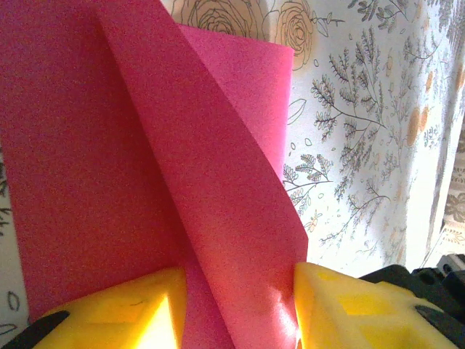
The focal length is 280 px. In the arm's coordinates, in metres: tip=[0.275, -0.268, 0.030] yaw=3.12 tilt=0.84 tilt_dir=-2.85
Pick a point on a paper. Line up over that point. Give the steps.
Paper: at (100, 222)
Where the gripper would land: (240, 278)
Offset right in the image ≈ -0.037 m
Offset up in the image ≈ 0.027 m
Image right, in the arm's axes = (cos(yaw), sin(yaw)) = (cos(3.12), sin(3.12)) = (-1.000, 0.022)
Image up, in the arm's axes = (-sin(yaw), cos(yaw)) = (-0.022, -1.000)
Move = offset right × image right + offset up × image up = -0.037 × (-1.000, 0.022) + 0.027 × (-0.022, -1.000) = (0.036, -0.028) m
New position = tip + move = (0.275, -0.268) + (0.036, -0.028) = (0.311, -0.296) m
Distance to move = √(0.036² + (-0.028)²) = 0.046 m
Lined up already (within 0.02 m)? 0.046 ≥ 0.02, so no
